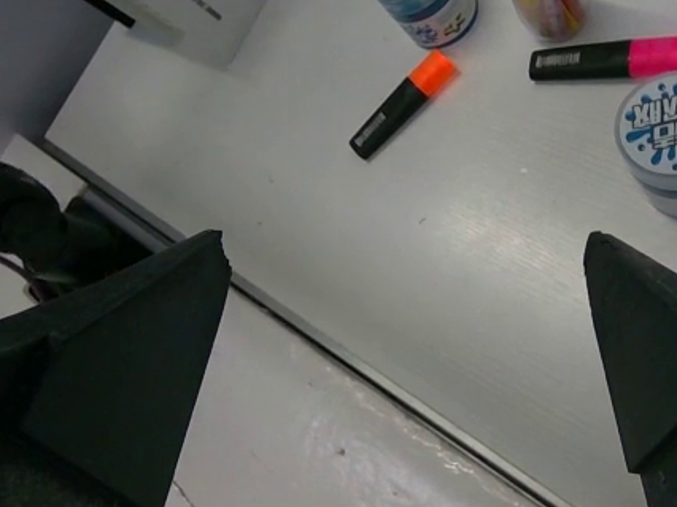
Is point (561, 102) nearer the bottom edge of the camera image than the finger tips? no
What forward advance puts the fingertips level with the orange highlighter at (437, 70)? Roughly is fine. roughly 29 centimeters
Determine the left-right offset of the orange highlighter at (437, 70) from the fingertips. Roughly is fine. right 1 centimeter
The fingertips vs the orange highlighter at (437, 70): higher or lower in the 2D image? lower
